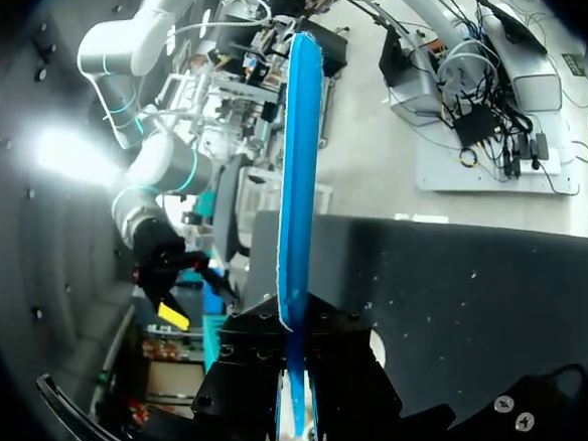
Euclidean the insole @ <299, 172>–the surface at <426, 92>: 856 mm.
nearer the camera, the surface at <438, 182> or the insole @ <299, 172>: The insole @ <299, 172>.
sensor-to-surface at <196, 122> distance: 1565 mm.
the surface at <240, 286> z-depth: 1409 mm.
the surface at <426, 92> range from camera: 580 mm.
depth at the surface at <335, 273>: 316 mm.
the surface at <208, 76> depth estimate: 1379 mm.
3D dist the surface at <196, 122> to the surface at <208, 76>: 426 mm.
